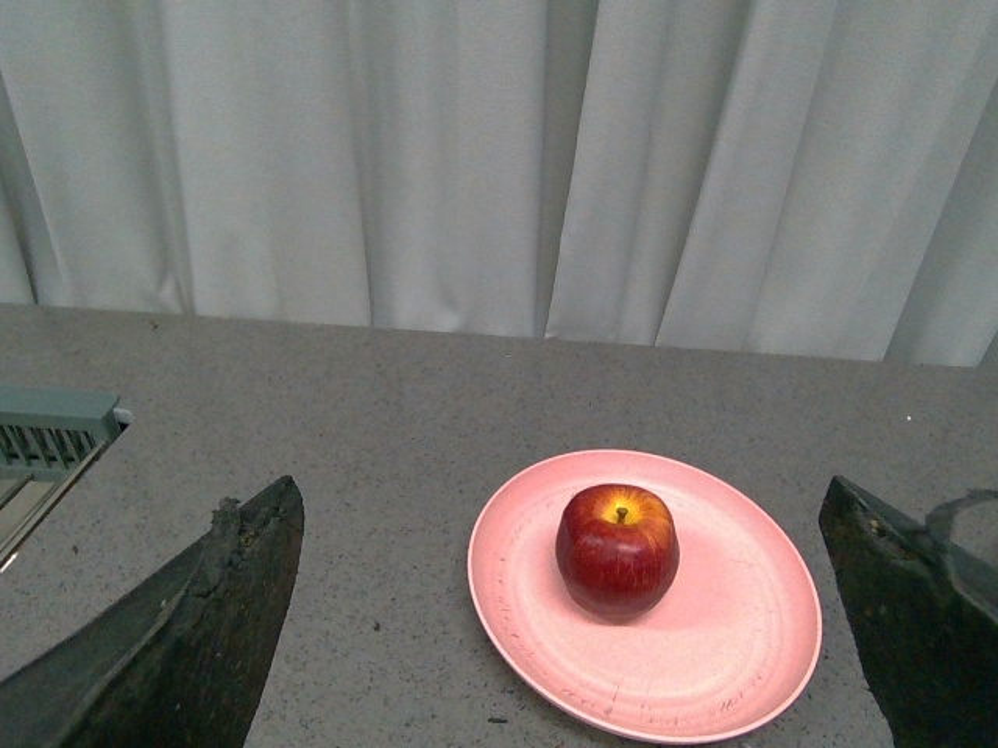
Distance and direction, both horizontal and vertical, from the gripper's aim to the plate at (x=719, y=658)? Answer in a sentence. Along its own axes, the gripper should go toward the plate at (x=719, y=658) by 12.5 cm to the right and 26.7 cm down.
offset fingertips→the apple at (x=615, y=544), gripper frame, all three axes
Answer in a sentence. In the end effector's own frame, reaching the apple at (x=615, y=544) takes a move of 5.8 cm to the right, 19.5 cm down and 18.7 cm forward.
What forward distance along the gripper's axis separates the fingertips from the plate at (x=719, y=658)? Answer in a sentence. Projected onto the approach axis, the distance from the fingertips to the plate at (x=719, y=658) comes to 16.4 cm.
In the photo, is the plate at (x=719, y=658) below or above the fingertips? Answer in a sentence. The plate at (x=719, y=658) appears below the fingertips in the photo.
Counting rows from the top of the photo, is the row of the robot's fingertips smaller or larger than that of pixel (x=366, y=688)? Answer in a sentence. The row number is smaller for the robot's fingertips.
